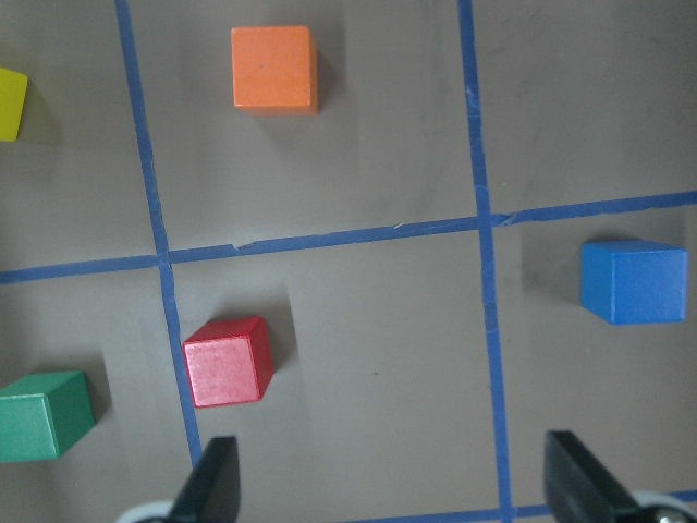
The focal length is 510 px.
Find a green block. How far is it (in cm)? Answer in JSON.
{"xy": [45, 408], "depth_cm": 35.4}
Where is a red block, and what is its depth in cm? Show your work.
Position in the image: (229, 359)
Endpoints: (187, 368), (271, 356)
Span in pixels = sqrt((271 - 187)^2 + (368 - 356)^2) = 85 px
True span ≈ 6.3 cm
Distance = focal length * true span / span in pixels = 510 * 6.3 / 85 = 37.8 cm
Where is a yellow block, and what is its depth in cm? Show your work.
Position in the image: (13, 82)
Endpoints: (14, 72), (14, 141)
Span in pixels = 141 - 72 = 69 px
True span ≈ 4.9 cm
Distance = focal length * true span / span in pixels = 510 * 4.9 / 69 = 36.2 cm
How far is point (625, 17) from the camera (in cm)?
34.9
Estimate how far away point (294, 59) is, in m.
0.314
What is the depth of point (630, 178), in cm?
36.6
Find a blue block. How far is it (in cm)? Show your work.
Position in the image: (633, 280)
Endpoints: (634, 241), (634, 324)
Span in pixels = 324 - 241 = 83 px
True span ≈ 5.8 cm
Distance = focal length * true span / span in pixels = 510 * 5.8 / 83 = 35.6 cm
